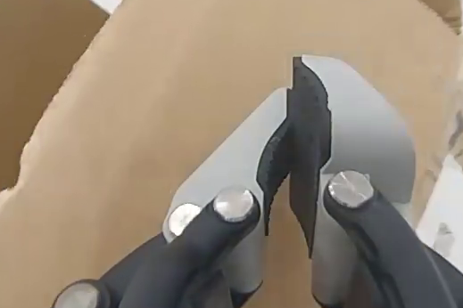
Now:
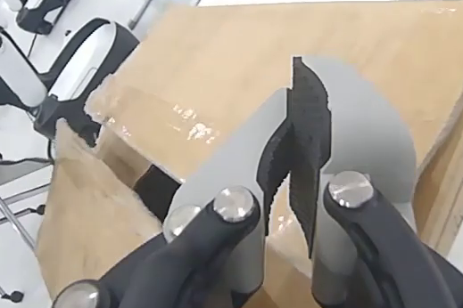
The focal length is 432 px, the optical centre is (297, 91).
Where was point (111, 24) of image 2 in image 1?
hidden
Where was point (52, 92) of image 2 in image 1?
out of view
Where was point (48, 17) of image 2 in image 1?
out of view
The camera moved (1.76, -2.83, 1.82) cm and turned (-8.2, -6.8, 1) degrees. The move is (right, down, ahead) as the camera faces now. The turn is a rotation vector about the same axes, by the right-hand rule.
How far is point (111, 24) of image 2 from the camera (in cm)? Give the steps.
In image 1: hidden, so can't triangulate
Estimated depth ≈ 219.0 cm
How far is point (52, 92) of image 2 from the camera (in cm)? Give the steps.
In image 1: out of view, so can't triangulate
Estimated depth ≈ 212.9 cm
